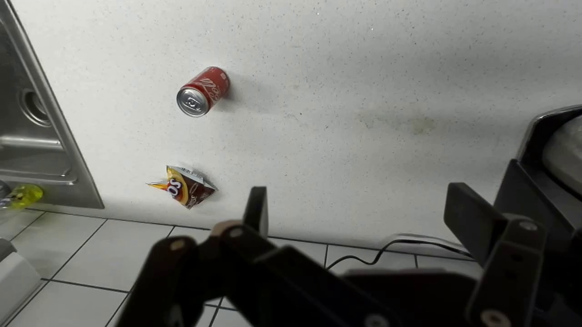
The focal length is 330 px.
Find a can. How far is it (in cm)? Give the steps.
Pixel: (203, 91)
Edge pixels: (193, 78), (214, 104)
Apparent size = sqrt((214 - 193)^2 + (104 - 78)^2) = 33 px
Actual size ≈ 5.3 cm
Distance = focal length * actual size / apparent size = 330 * 5.3 / 33 = 53.0 cm
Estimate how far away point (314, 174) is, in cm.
70.1
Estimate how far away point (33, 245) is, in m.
0.835
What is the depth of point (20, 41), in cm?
66.4
